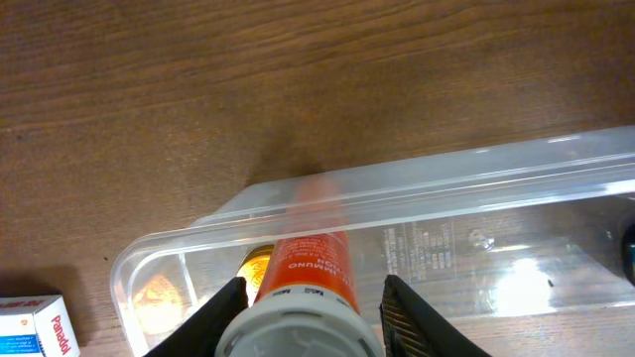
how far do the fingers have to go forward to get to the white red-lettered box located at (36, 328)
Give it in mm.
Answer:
about 73 mm
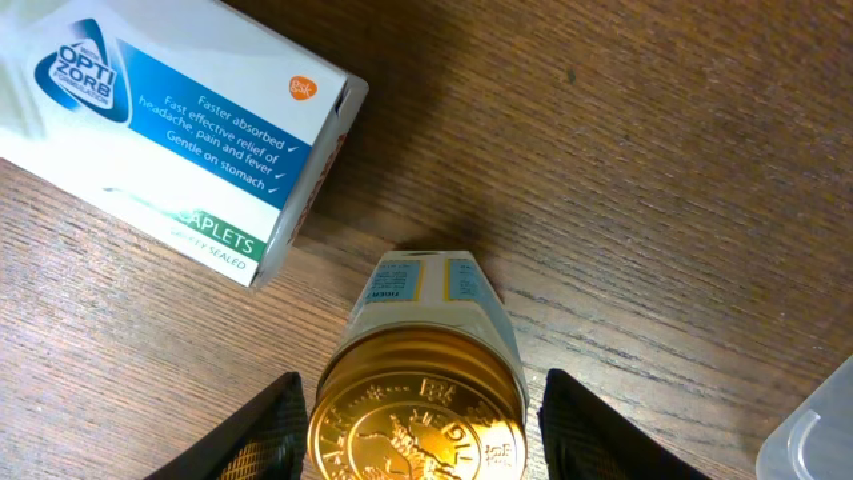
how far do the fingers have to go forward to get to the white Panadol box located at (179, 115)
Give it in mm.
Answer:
about 11 mm
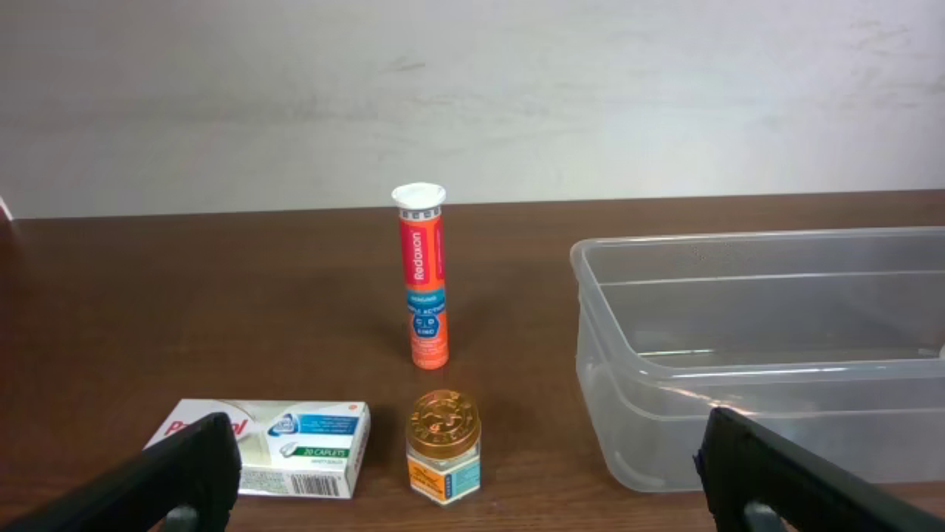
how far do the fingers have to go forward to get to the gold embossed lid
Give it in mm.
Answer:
about 113 mm
